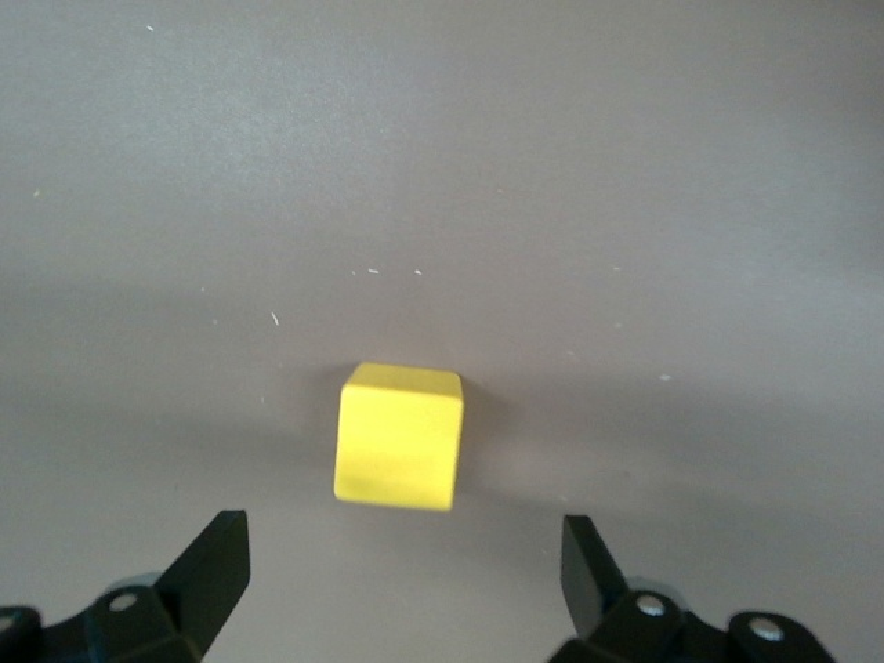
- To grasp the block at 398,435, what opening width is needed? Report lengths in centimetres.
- ~5.2 centimetres
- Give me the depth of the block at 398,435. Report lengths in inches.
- ~8.8 inches
